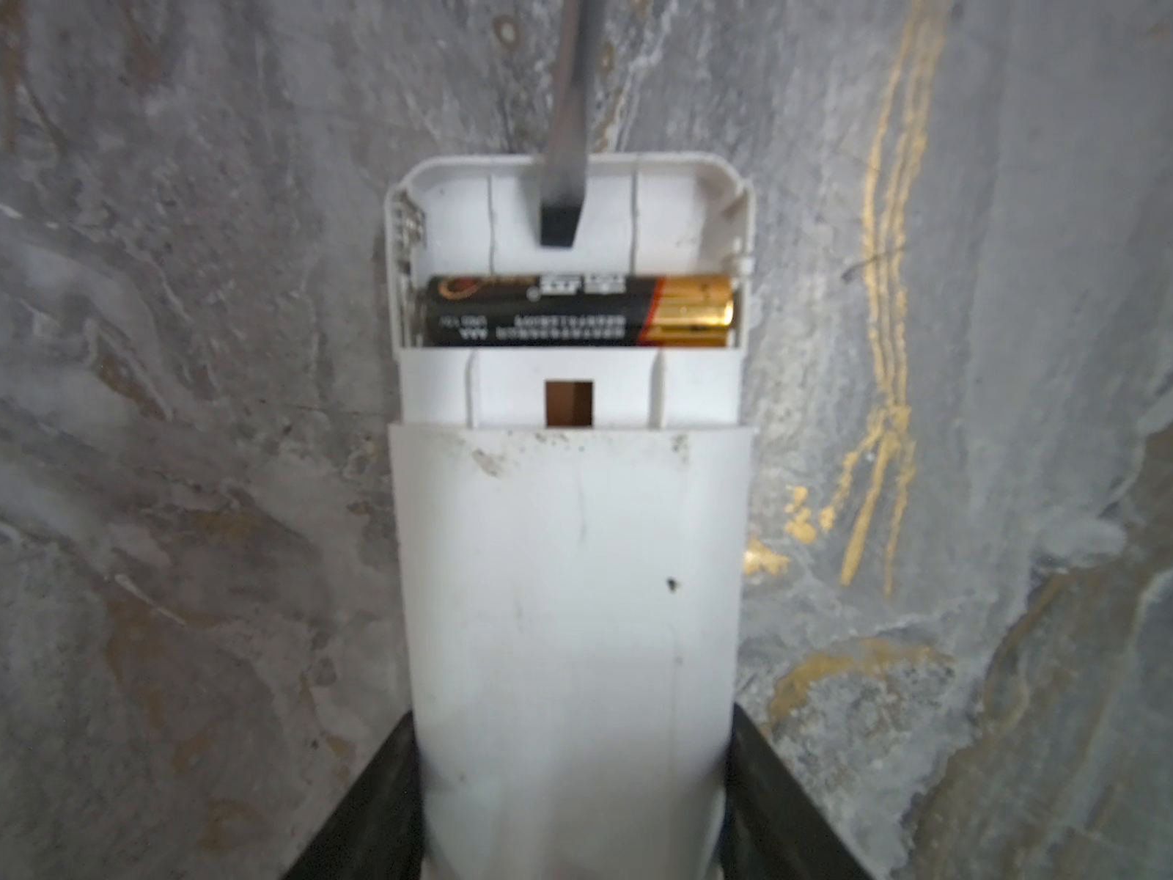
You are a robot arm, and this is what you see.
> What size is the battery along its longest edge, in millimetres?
roughly 44 mm
